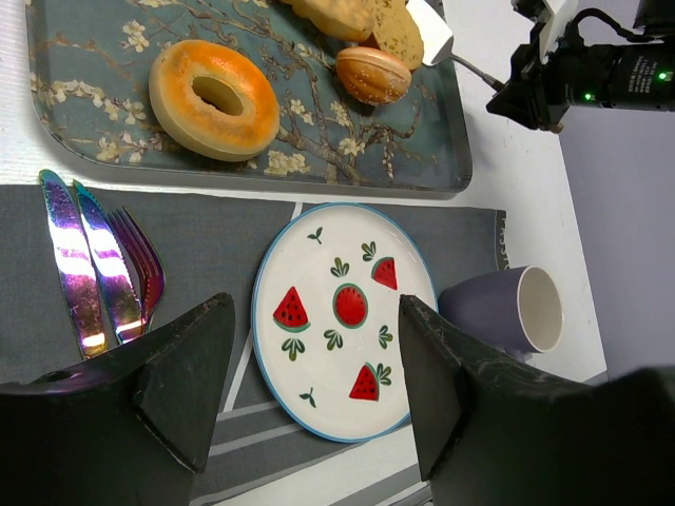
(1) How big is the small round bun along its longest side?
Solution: 7.4 centimeters
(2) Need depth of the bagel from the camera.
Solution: 30.9 centimeters
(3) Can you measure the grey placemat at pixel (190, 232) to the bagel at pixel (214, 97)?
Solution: 10.3 centimeters
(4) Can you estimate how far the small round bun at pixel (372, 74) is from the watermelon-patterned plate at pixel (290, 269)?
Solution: 20.0 centimeters
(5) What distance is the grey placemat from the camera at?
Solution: 30.4 centimeters
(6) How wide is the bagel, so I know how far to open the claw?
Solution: 9.5 centimeters
